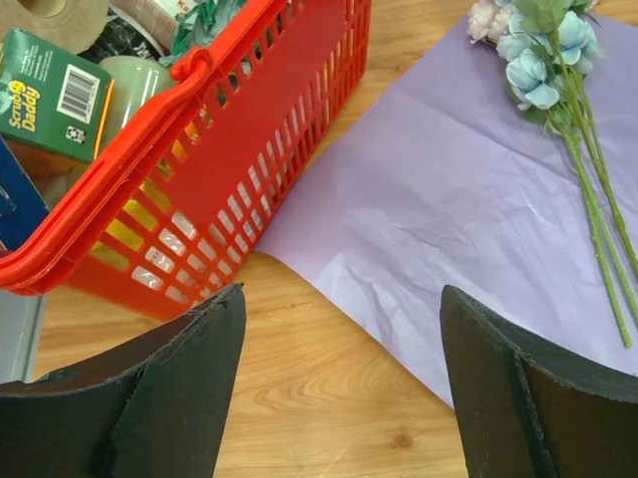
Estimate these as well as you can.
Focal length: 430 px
Relative to the red basket located at (149, 234), is the camera's pointing error a leftward one?
No.

Pushing the red basket located at (149, 234) from its left side in the image, would it travel toward the edge or the middle of the photo?
The middle.

